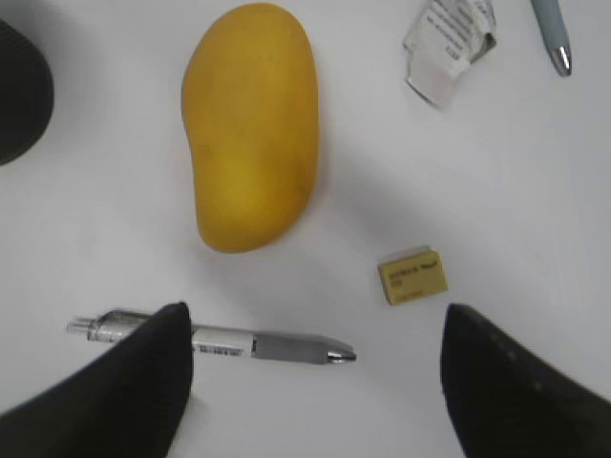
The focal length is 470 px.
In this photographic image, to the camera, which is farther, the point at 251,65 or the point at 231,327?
the point at 231,327

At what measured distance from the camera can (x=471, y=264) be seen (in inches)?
10.36

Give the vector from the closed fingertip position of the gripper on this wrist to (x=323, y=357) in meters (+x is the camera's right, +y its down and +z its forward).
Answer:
(0.007, 0.045, 0.126)

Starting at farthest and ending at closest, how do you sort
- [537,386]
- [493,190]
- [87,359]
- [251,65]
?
[493,190]
[87,359]
[251,65]
[537,386]

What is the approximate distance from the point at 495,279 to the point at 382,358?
78 mm

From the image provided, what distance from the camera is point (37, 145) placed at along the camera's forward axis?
244 mm

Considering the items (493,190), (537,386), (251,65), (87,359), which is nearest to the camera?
(537,386)

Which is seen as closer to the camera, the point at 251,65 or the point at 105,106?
the point at 251,65

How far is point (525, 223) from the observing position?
0.875 ft

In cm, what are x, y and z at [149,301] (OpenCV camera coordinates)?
(-8.2, 4.7, 24.7)

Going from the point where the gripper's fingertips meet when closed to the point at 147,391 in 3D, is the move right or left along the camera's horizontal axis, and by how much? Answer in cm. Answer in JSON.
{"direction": "left", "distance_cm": 3.3}

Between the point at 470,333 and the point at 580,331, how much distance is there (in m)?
0.211

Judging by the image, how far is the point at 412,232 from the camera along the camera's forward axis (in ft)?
0.855

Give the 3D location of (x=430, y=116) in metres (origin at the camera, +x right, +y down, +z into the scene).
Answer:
(0.069, -0.053, 0.263)

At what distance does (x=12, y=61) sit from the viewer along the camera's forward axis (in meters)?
0.213

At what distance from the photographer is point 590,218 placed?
0.270 metres

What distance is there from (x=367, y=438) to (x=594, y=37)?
260 millimetres

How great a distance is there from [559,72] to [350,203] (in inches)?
5.59

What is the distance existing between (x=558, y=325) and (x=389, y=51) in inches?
7.14

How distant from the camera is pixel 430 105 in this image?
0.263m

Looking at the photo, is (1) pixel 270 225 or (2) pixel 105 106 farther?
(2) pixel 105 106

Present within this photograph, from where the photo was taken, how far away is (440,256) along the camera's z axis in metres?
0.262

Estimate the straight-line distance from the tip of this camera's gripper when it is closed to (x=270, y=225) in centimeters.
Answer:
10.1

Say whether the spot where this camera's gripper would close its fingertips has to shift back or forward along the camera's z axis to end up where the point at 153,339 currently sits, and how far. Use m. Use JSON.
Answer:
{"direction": "back", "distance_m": 0.024}

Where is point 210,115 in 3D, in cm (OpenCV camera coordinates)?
(-4.2, -4.3, 20.9)

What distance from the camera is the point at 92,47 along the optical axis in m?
0.247

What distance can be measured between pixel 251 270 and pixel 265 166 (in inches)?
2.74
